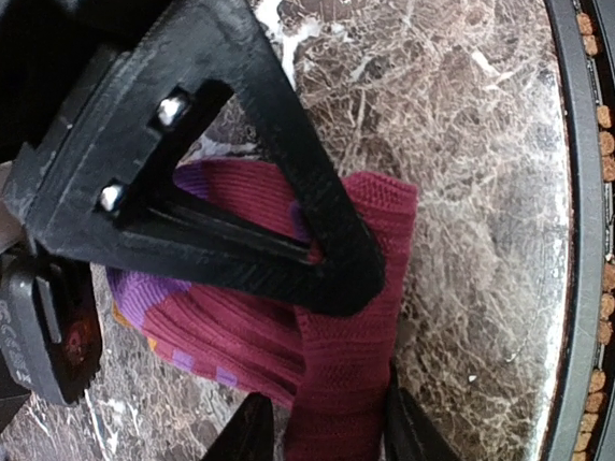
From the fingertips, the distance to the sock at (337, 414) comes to seven millimetres.
